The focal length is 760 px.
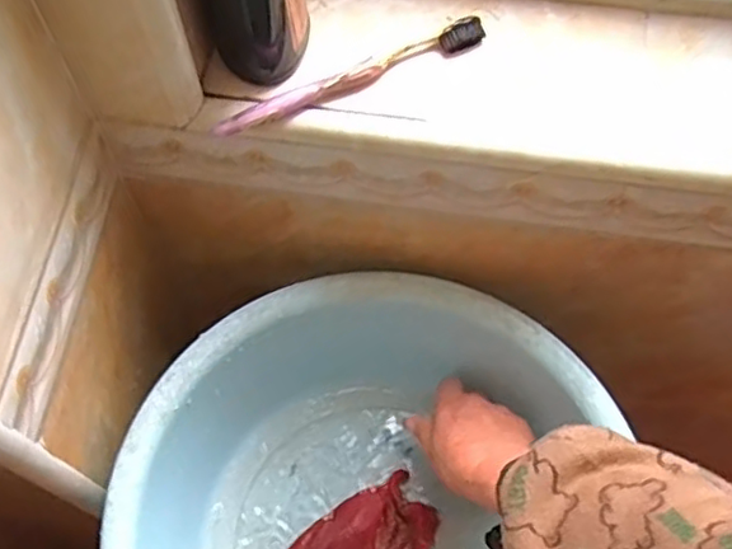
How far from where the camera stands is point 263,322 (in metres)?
0.571

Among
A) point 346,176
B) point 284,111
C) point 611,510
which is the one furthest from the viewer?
point 346,176

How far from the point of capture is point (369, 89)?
481mm

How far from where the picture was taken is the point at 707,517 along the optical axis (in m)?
0.367

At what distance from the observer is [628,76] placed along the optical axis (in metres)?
0.488

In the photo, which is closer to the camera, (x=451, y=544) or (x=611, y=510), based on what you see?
(x=611, y=510)

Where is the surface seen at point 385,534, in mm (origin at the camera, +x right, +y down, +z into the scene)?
(16, 219, 627)

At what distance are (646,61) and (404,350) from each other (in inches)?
10.95

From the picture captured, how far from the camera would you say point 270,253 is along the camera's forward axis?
0.637 m

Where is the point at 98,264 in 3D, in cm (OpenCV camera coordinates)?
(-19.2, -0.7, 53.5)

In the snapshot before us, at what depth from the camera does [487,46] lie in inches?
19.49

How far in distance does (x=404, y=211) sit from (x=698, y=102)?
0.653 ft

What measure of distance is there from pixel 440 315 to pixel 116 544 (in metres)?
0.291

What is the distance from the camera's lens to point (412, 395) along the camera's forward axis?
2.140 ft

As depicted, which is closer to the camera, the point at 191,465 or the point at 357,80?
the point at 357,80

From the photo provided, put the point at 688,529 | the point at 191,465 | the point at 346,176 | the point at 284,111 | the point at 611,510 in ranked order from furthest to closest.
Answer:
the point at 191,465 → the point at 346,176 → the point at 284,111 → the point at 611,510 → the point at 688,529

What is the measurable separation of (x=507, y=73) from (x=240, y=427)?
350 millimetres

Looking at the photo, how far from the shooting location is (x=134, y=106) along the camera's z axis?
0.486 metres

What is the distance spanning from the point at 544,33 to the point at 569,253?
6.12 inches

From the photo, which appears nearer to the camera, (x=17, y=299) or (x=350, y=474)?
(x=17, y=299)

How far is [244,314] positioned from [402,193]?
153 millimetres

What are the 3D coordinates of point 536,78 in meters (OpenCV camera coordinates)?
(0.108, -0.124, 0.489)

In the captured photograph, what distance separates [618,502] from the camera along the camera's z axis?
40.8 cm
